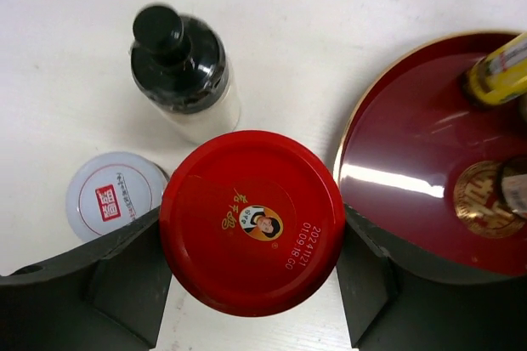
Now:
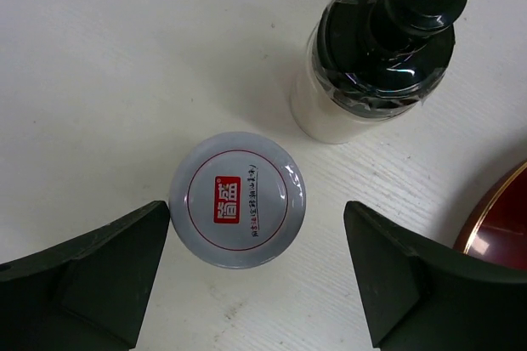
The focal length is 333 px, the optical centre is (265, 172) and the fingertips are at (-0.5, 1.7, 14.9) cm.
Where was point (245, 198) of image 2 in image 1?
[120, 197]
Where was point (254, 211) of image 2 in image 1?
[129, 203]
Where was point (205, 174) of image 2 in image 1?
[87, 190]
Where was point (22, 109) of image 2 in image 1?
out of view
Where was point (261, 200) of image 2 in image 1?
[132, 195]
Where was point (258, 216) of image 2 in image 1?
[133, 206]
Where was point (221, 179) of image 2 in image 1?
[99, 190]
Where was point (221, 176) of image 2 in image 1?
[98, 188]
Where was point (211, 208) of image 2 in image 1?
[98, 212]
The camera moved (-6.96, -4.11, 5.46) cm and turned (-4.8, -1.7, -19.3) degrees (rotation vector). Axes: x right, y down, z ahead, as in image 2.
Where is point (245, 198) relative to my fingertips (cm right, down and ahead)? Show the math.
In image 1: (120, 197)
Lens distortion: small
Without the rotation = (120, 197) rotated by (4.8, 1.7, 19.3) degrees = (136, 122)
Shift in x = 136 − 245 = -109 px
Pixels from centre = 136 − 265 = -129 px
Depth = (focal length × move right − pixels from centre × move ahead) / shift = (333 × (-6.96) − (-129) × 5.46) / (-109) = (-2317.68 − (-704.34)) / (-109) = -1613.34 / (-109) = 14.8 cm
Right of the camera = (x − centre x) × depth / focal length = (245 − 265) × 14.8 / 333 = -0.9 cm
Down from the camera = (y − centre y) × depth / focal length = (198 − 172) × 14.8 / 333 = 1.2 cm
Offset = (right, down, depth) − fingertips = (-0.9, 1.2, 14.8) − (-0.5, 1.7, 14.9) = (-0.4, -0.5, -0.1) cm
Between the fingers? yes
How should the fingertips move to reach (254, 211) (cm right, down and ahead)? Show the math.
In image 1: (129, 203)
Lens distortion: small
Without the rotation = (129, 203) rotated by (4.8, 1.7, 19.3) degrees = (142, 131)
Shift in x = 142 − 254 = -112 px
Pixels from centre = 142 − 265 = -123 px
Depth = (focal length × move right − pixels from centre × move ahead) / shift = (333 × (-6.96) − (-123) × 5.46) / (-112) = (-2317.68 − (-671.58)) / (-112) = -1646.1 / (-112) = 14.7 cm
Right of the camera = (x − centre x) × depth / focal length = (254 − 265) × 14.7 / 333 = -0.5 cm
Down from the camera = (y − centre y) × depth / focal length = (211 − 172) × 14.7 / 333 = 1.7 cm
Offset = (right, down, depth) − fingertips = (-0.5, 1.7, 14.7) − (-0.5, 1.7, 14.9) = (0.0, 0.0, -0.2) cm
Between the fingers? yes
